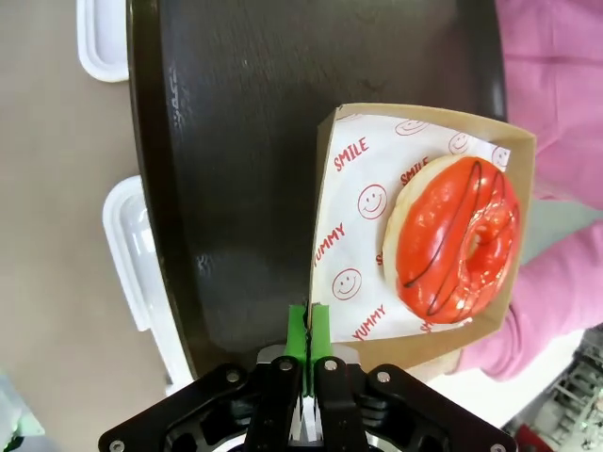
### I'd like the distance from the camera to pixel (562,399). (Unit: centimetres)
350.6 cm

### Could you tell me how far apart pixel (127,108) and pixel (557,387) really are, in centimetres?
579.4 cm

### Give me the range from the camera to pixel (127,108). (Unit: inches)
12.8 in

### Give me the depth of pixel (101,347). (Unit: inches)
15.1 in

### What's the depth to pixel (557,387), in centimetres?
369.3 cm

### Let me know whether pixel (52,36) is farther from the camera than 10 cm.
yes

